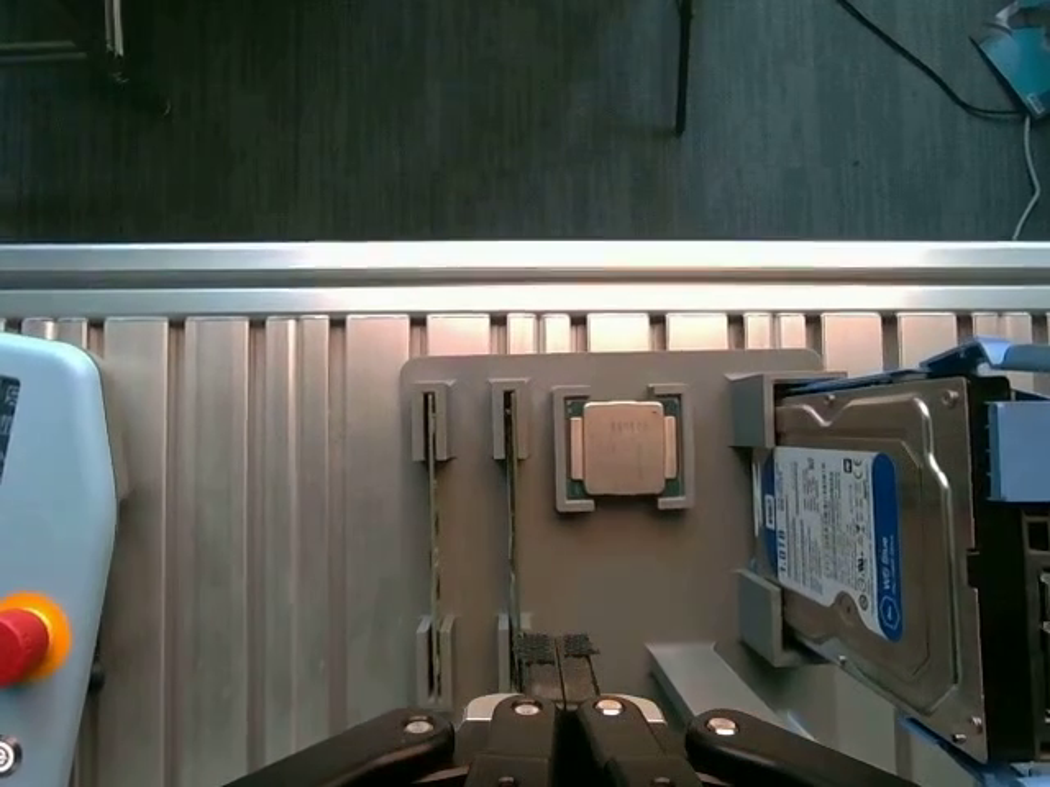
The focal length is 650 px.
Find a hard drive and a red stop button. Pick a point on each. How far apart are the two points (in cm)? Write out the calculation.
Hard drive: pixel (906, 577), depth ~ 19.2 cm
Red stop button: pixel (30, 632), depth ~ 25.8 cm
Gap in the image plane ~ 31.7 cm
Depth gap = 25.8 - 19.2 = 6.6 cm
Distance = sqrt(gap in the image plane**2 + depth gap**2) = sqrt(31.7**2 + 6.6**2) = 32.4 cm
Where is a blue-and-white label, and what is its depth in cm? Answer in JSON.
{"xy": [829, 517], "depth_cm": 23.7}
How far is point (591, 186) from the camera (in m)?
1.198
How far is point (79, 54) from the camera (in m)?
1.037
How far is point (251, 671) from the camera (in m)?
0.313
